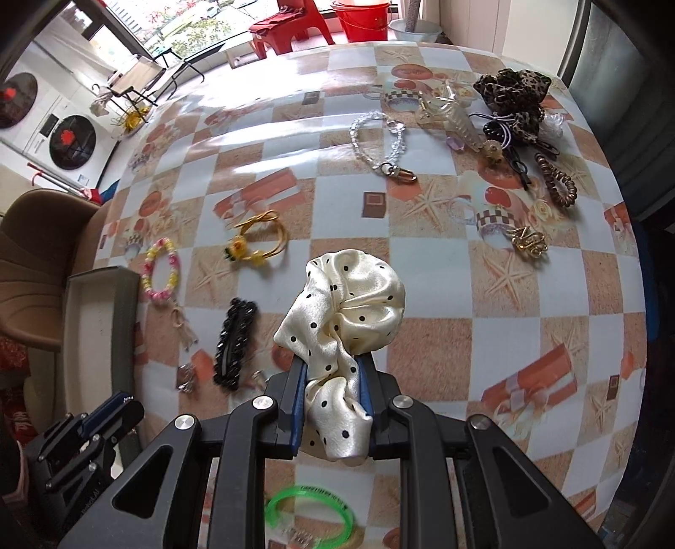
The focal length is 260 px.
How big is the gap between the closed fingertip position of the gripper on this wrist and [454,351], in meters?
0.103

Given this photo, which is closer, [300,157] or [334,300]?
[334,300]

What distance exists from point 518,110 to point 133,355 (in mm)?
518

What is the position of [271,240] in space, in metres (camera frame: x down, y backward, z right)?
(-0.043, -0.226, -0.054)

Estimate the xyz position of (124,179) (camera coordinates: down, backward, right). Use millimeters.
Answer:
(-196, -327, -372)

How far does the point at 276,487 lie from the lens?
6.99 inches

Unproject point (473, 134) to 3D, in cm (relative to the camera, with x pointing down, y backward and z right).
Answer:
(-14.6, -18.6, 13.5)

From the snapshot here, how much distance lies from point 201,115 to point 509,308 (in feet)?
1.523

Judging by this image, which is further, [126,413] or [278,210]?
[278,210]

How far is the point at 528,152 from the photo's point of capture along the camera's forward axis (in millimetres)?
185

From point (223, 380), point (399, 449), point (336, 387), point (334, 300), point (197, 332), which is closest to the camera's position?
point (399, 449)

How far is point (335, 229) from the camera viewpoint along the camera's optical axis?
21.4 cm

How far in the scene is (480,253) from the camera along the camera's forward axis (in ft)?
0.604

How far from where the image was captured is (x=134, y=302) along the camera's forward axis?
0.250 metres

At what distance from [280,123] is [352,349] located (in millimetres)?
274

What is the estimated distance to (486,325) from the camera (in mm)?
172

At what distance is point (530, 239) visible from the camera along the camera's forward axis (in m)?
0.172

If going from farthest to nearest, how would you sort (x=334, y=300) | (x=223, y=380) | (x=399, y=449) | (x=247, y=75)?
(x=247, y=75) > (x=223, y=380) > (x=334, y=300) > (x=399, y=449)

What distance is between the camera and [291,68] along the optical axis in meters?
0.276

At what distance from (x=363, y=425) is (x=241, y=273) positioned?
184 mm

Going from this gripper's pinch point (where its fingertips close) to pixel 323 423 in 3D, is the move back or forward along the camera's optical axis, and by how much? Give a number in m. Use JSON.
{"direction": "back", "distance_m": 0.043}

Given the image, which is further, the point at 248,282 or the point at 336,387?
the point at 248,282

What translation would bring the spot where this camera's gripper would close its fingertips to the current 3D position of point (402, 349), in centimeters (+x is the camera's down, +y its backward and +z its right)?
(0.9, -5.4, 5.2)

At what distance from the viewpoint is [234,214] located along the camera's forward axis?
9.55 inches

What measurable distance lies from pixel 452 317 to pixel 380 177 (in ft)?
0.445

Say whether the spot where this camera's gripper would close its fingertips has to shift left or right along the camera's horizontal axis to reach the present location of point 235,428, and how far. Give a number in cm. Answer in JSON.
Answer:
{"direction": "left", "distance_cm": 3.0}

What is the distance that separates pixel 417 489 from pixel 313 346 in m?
0.069
